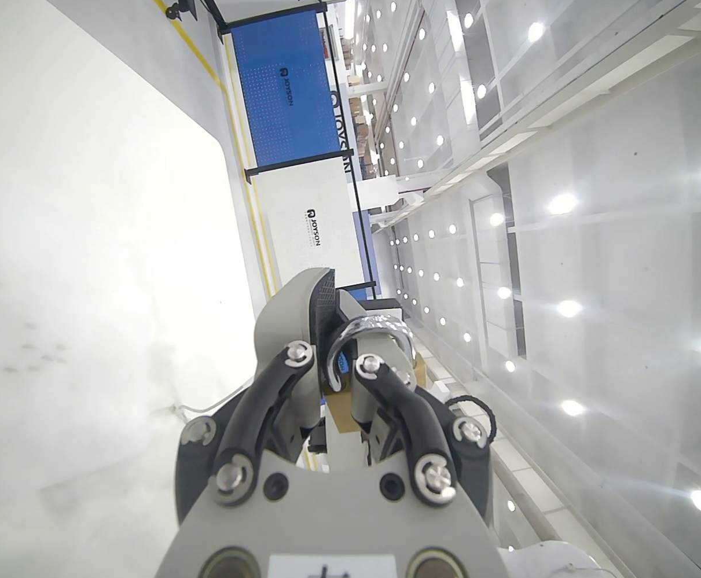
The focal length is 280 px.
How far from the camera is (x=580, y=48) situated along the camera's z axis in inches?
208.66

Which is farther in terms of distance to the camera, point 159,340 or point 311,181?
point 311,181

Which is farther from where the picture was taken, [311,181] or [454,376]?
[454,376]

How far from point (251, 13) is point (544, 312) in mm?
8136

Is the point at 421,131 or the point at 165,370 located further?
the point at 421,131

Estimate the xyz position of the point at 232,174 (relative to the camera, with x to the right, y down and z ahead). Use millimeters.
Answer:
(-1123, -1097, 2599)

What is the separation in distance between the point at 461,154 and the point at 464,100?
1.35 metres

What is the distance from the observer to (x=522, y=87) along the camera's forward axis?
6.56 metres

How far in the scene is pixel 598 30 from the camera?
4.92 meters

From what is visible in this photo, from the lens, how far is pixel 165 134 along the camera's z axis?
36.0cm

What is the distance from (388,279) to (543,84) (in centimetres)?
673.8

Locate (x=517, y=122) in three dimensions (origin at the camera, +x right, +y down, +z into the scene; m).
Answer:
(4.029, -4.013, 6.649)

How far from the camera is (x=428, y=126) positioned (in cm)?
843.8

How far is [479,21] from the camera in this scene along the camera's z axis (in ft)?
22.38

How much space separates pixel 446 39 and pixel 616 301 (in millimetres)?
7762

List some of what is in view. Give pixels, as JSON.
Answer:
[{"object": "steel shackle", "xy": [373, 326]}]

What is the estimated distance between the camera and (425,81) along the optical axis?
8102mm

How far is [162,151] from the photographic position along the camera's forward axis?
349 mm
